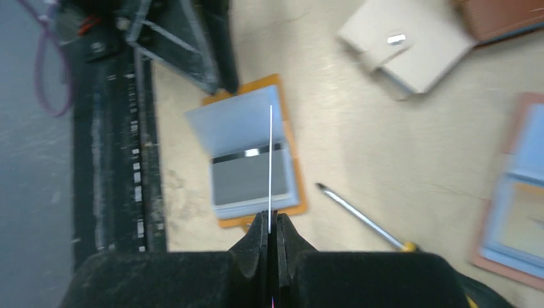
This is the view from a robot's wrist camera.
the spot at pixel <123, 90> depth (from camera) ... 38.9 cm
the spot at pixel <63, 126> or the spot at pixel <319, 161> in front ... The spot at pixel <319, 161>
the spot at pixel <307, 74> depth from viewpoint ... 31.3 cm
